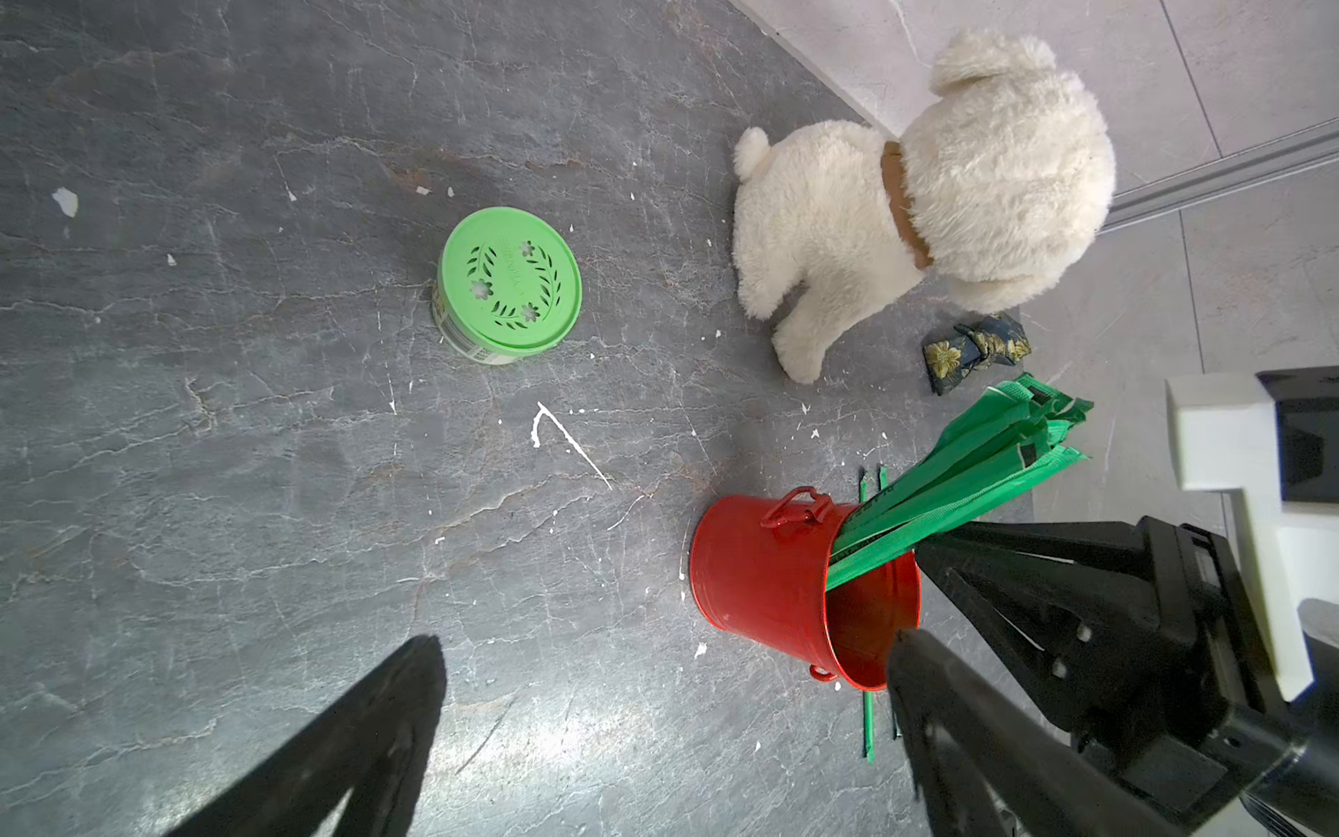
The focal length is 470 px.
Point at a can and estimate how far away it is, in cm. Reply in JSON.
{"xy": [759, 573], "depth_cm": 27.1}
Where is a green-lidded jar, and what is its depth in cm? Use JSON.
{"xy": [508, 282], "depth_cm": 22.4}
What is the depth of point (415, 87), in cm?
25.7
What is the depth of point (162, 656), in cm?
18.2
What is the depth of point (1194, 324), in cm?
63.9
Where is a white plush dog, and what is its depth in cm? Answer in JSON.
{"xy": [904, 195], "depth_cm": 30.6}
